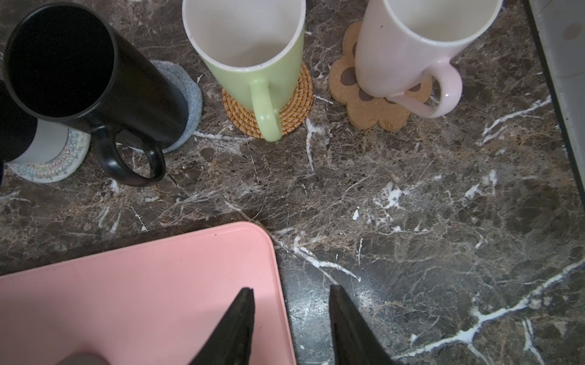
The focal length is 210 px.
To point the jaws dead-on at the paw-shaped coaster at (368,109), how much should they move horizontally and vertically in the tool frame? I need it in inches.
You'd move 3.4 inches right and 2.0 inches up.
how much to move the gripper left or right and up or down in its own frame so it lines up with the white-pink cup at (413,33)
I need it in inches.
Shift 3.0 inches right and 4.3 inches up.
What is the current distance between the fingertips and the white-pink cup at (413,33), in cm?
16.5 centimetres in a straight line.
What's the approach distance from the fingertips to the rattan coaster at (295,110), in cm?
Around 18.4 centimetres forward.
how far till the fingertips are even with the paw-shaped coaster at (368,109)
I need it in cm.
Approximately 18.3 centimetres.
